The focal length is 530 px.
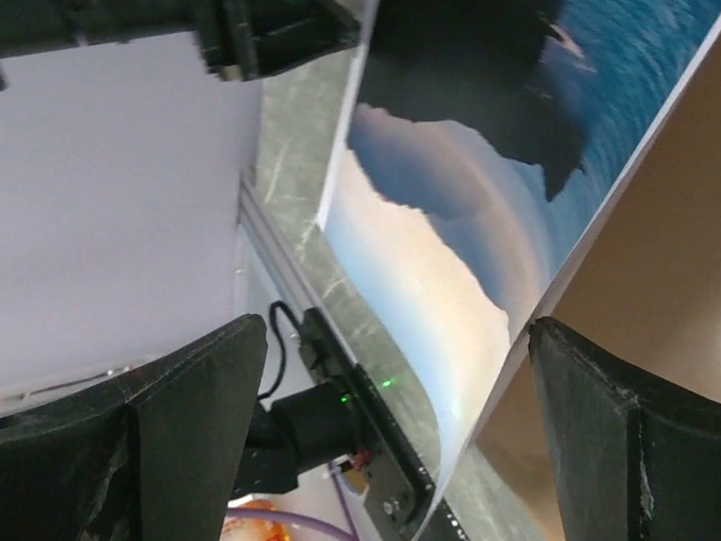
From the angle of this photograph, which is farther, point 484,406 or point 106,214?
point 106,214

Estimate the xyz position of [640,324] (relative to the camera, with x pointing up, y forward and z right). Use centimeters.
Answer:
(-2.2, 20.4, 11.3)

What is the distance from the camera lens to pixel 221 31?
0.941 ft

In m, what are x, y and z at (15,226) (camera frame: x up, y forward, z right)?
(0.042, 0.529, -0.320)

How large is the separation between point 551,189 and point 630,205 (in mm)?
40

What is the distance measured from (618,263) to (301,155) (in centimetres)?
32.1

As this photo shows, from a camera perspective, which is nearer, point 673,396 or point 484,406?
point 673,396

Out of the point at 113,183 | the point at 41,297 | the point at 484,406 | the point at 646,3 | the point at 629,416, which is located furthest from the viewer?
the point at 41,297

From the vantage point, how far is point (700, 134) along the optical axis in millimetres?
168

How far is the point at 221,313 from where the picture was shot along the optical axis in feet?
2.501

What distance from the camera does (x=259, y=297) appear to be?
0.645 metres

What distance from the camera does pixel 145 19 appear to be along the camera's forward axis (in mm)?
276

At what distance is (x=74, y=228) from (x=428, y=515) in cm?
43.6

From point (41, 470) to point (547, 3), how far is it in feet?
0.749

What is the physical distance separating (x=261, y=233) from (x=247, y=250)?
5.7 centimetres

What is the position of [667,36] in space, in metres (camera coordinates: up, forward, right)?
(0.081, 0.171, 0.106)

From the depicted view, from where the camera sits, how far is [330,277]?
46.8cm

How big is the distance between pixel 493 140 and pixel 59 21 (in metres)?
0.215

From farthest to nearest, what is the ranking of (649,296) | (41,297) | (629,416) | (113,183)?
(41,297) → (113,183) → (649,296) → (629,416)

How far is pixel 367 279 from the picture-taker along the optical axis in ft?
1.319

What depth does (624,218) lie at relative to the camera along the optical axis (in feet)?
0.658

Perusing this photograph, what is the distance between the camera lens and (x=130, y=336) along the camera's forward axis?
710mm

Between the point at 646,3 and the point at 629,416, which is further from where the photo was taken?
the point at 646,3
